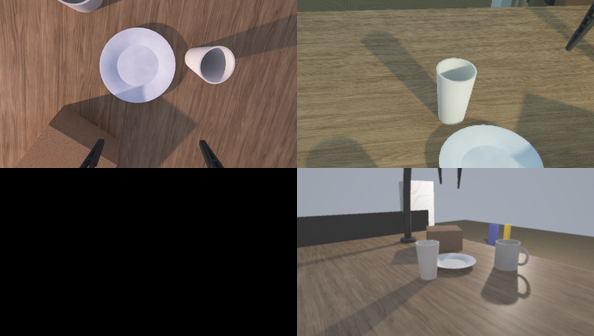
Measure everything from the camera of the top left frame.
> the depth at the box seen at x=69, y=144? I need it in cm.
Approx. 35.2 centimetres
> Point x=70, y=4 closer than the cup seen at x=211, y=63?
Yes
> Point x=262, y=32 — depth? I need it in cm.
Approx. 44.3 centimetres
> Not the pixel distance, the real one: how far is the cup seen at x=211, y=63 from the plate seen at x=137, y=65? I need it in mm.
Approx. 169 millimetres
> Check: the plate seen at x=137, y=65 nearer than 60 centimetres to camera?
Yes
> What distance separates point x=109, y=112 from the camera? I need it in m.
Approx. 0.445 metres
